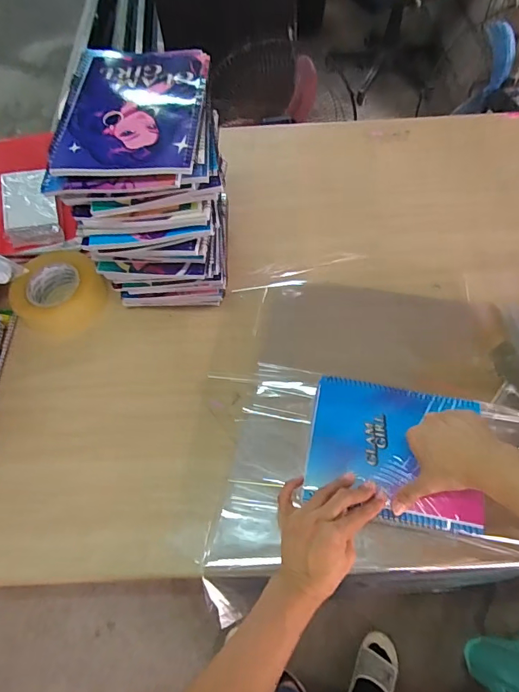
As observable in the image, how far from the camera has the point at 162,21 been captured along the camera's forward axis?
2119 millimetres

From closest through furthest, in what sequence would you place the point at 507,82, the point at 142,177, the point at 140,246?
the point at 142,177
the point at 140,246
the point at 507,82

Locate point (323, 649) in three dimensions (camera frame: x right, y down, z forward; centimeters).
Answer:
(18.0, 84.9, 119.9)

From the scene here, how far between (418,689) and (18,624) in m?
1.186

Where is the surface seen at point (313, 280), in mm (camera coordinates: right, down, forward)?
(91, -110, 724)

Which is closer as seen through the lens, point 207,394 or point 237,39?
point 207,394

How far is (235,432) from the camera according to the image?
1.938ft

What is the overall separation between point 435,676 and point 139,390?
1.225 metres

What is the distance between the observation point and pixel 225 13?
2.121 m

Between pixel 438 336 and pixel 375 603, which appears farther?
pixel 375 603

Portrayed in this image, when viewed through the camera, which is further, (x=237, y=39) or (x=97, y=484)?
(x=237, y=39)

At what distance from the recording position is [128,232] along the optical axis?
1.688 ft

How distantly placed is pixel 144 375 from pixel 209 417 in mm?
122

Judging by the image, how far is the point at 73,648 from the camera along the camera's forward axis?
128.6 cm

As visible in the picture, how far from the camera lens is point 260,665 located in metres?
0.363

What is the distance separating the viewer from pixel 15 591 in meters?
1.353

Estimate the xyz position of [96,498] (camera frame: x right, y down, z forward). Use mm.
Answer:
(-216, 203, 570)

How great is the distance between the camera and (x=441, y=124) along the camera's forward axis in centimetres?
91.5

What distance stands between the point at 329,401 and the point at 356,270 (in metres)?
0.284

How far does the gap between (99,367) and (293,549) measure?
38.3 cm

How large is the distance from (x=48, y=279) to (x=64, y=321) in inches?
3.78

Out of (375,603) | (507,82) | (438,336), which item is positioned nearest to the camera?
(438,336)

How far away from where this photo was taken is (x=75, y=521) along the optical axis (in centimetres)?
56.0
